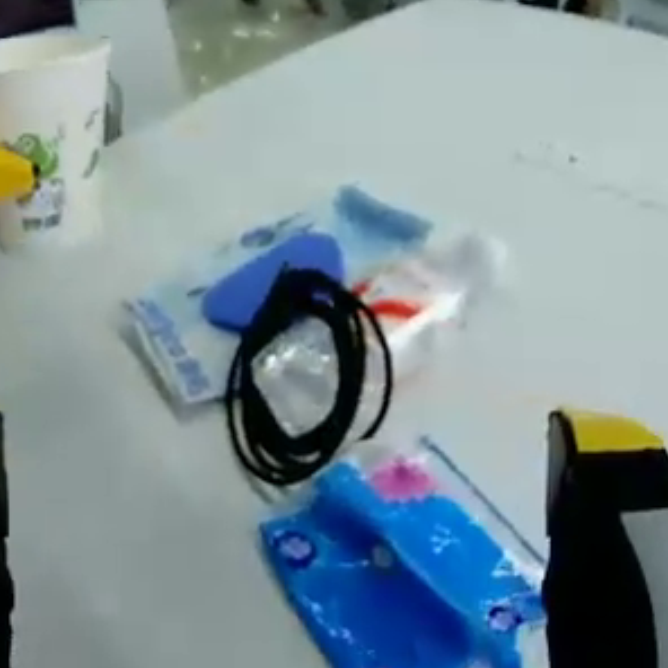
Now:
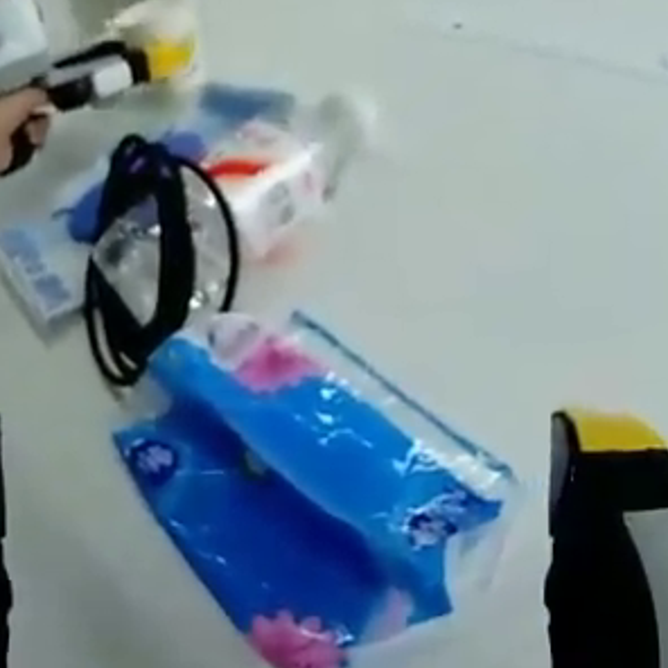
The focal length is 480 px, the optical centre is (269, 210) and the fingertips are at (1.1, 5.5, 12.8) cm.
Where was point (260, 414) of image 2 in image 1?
[399, 524]
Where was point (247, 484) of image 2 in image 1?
[372, 574]
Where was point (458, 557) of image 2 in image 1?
[525, 638]
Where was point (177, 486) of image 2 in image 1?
[312, 571]
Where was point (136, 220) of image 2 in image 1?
[302, 342]
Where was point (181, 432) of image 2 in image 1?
[320, 528]
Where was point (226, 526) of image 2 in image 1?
[351, 606]
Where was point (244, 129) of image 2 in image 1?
[400, 269]
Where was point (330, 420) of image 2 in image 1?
[446, 532]
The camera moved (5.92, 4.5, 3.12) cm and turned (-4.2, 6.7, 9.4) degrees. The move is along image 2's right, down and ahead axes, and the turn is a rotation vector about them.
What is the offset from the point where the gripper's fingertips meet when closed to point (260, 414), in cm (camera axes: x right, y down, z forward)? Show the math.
In image 1: (399, 524)
Lens distortion: too large to triangulate
Depth by eye ≈ 15.2 cm
Right of the camera ≈ -0.3 cm
Down from the camera ≈ 6.9 cm
Offset = (right, down, depth) - fingertips = (-0.3, 6.9, 15.2) - (1.1, 5.5, 12.8) = (-1.4, 1.4, 2.4) cm
Would closing now pinch that exact spot? no
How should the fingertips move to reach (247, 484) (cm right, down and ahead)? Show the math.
In image 1: (372, 574)
Lens distortion: too large to triangulate
Depth by eye ≈ 14.8 cm
Right of the camera ≈ -0.8 cm
Down from the camera ≈ 9.6 cm
Offset = (right, down, depth) - fingertips = (-0.8, 9.6, 14.8) - (1.1, 5.5, 12.8) = (-1.9, 4.1, 2.0) cm
Would closing now pinch that exact spot? no
